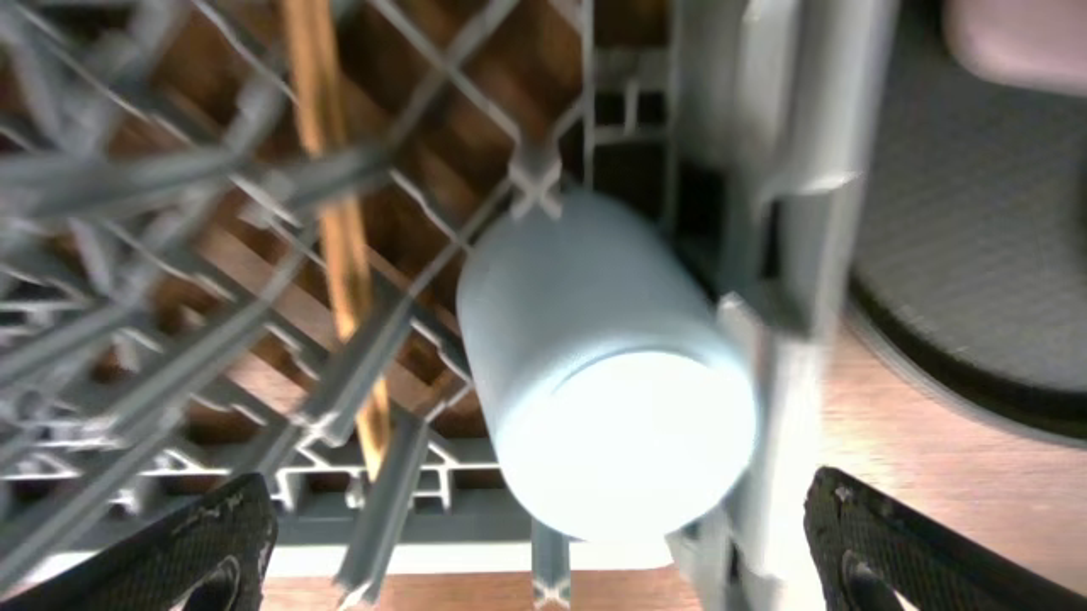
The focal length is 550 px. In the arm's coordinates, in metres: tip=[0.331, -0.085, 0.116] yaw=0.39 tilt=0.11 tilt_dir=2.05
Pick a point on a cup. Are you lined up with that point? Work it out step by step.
Cup: pixel (603, 382)
Spot straight below the gripper: (541, 444)
Error right in the image: about 0.012 m
Error up in the image: about 0.013 m
Image right, in the arm's axes = (cos(yaw), sin(yaw)) = (cos(0.39), sin(0.39)) = (0.925, 0.380)
Image up, in the arm's axes = (-sin(yaw), cos(yaw)) = (-0.380, 0.925)
Move = error right * image right + error up * image up = 0.012 * (0.925, 0.380) + 0.013 * (-0.380, 0.925) = (0.006, 0.017) m
Target = tip + move = (0.331, -0.085) + (0.006, 0.017) = (0.337, -0.068) m
Distance to move = sqrt(0.006^2 + 0.017^2) = 0.018 m
Lined up (within 0.02 m)? 0.018 < 0.02, so yes
